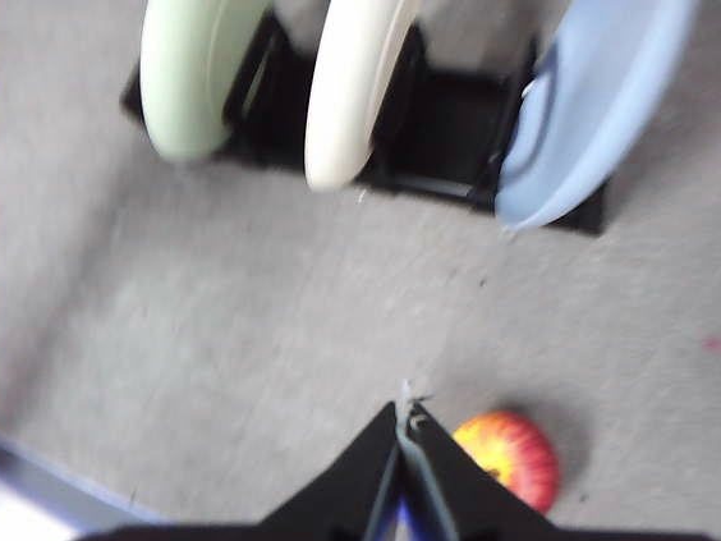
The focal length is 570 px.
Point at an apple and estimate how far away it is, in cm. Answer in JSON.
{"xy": [509, 458], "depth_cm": 33.8}
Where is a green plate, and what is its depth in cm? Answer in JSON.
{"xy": [192, 70], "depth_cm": 39.5}
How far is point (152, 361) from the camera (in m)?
0.50
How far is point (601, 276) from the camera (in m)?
0.42
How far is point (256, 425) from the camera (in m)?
0.46
